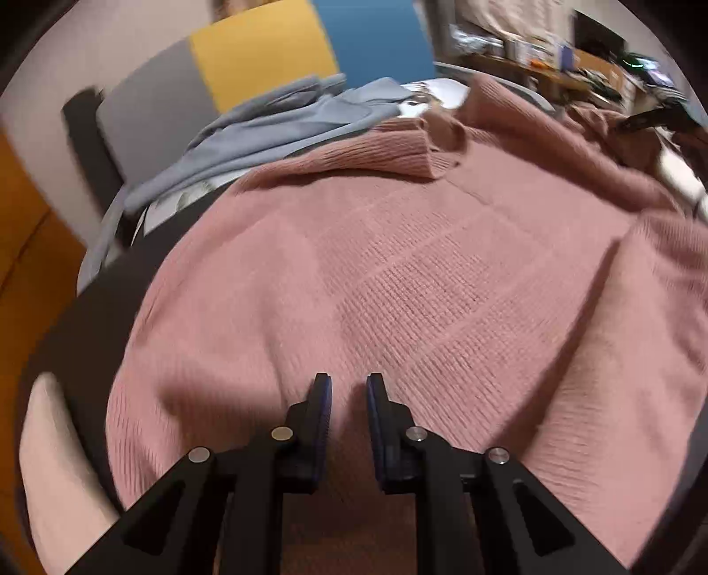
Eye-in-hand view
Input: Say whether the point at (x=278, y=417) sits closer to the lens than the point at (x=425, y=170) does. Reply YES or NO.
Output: YES
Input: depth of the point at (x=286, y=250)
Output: From the lens, the point at (x=286, y=250) is about 0.199 metres away.
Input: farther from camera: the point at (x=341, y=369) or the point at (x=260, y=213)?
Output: Of the point at (x=341, y=369) and the point at (x=260, y=213), the more remote from the camera is the point at (x=260, y=213).
